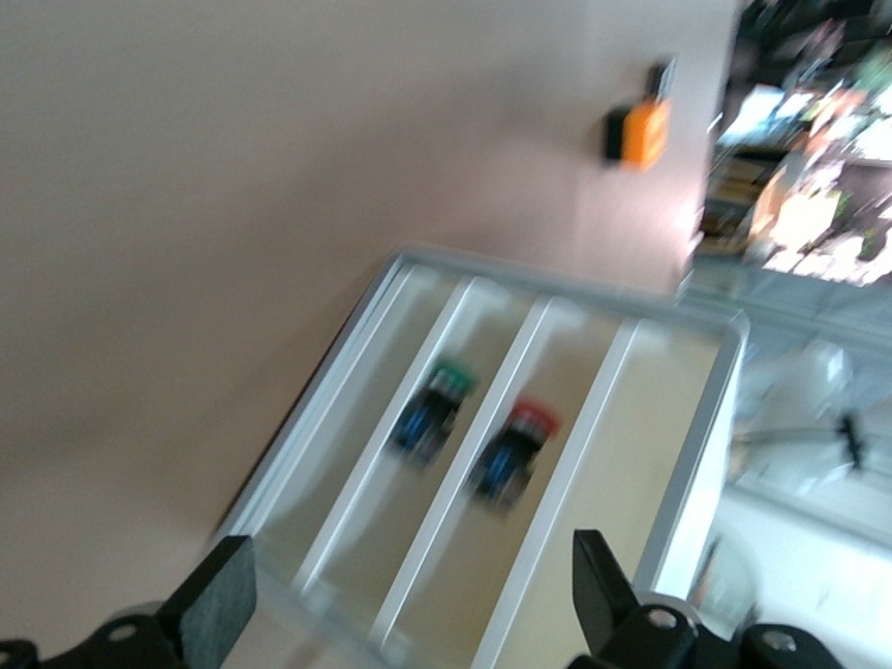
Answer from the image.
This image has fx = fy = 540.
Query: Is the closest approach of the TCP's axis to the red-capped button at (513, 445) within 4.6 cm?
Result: No
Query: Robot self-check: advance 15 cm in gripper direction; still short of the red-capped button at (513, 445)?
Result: Yes
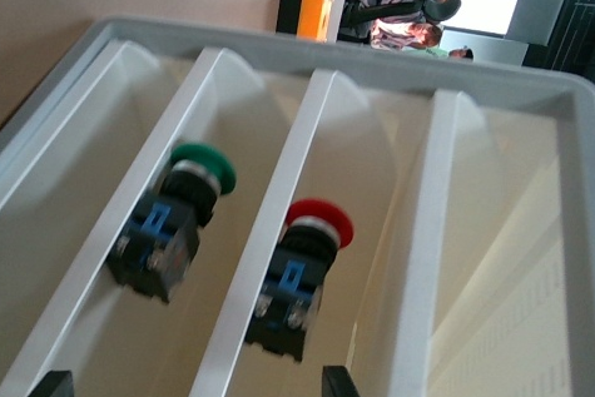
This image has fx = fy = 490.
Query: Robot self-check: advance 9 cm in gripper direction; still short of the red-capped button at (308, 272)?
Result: No
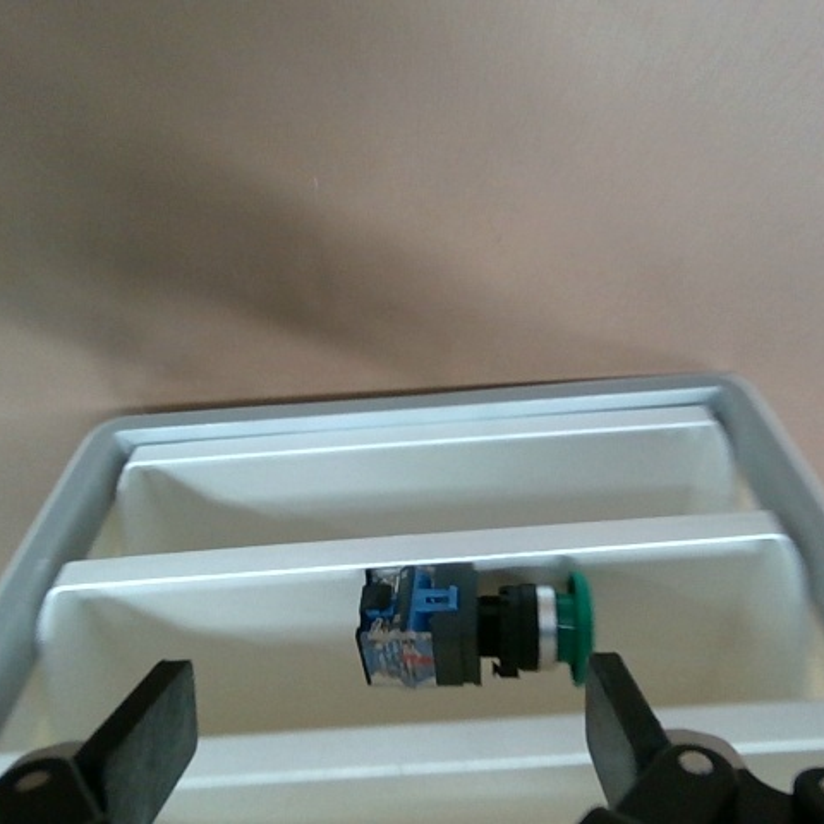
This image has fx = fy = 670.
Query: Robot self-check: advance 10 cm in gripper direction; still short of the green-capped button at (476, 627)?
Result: No
